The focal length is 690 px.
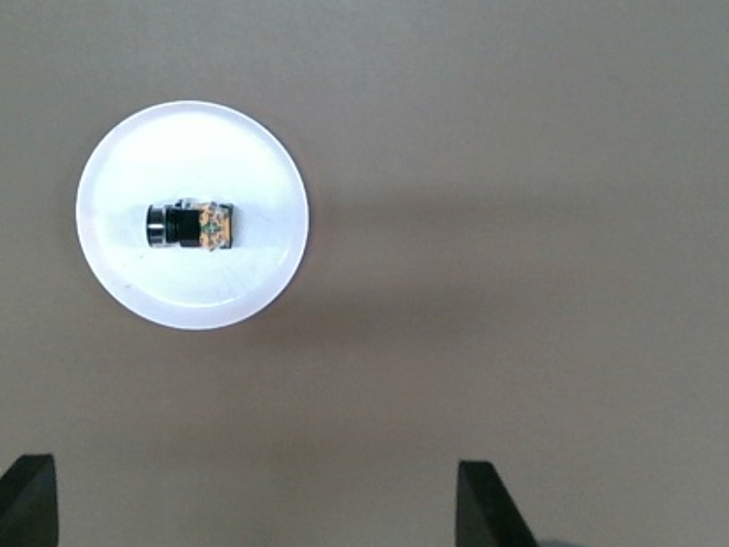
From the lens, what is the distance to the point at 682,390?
2.034 feet

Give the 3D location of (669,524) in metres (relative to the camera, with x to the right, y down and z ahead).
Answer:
(0.273, 0.225, 0.652)

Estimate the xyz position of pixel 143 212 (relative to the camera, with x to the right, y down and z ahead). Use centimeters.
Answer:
(-18.1, -5.0, 54.5)

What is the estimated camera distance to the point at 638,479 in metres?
0.638

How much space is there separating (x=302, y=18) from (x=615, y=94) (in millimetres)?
256

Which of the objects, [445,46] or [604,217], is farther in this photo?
[604,217]

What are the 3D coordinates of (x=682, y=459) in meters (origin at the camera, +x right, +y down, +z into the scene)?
(0.279, 0.163, 0.636)

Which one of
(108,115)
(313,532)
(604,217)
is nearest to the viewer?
(108,115)

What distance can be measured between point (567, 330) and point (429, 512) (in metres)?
0.204

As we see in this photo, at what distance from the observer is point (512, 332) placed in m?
0.596

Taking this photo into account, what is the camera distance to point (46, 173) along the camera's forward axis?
1.749 ft

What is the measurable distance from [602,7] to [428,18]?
0.448 feet

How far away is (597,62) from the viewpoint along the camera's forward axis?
1.788 feet

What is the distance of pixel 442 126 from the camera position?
0.548 meters

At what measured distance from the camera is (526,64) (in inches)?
21.30

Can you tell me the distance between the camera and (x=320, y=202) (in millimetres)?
556

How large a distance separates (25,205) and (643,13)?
51.8cm

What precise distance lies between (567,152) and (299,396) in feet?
0.992

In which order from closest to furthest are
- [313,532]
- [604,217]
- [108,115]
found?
[108,115] → [604,217] → [313,532]

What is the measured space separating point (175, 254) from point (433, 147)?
22.8cm

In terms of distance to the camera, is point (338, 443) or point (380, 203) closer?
point (380, 203)

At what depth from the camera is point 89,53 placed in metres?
0.512

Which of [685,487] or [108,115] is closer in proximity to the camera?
[108,115]
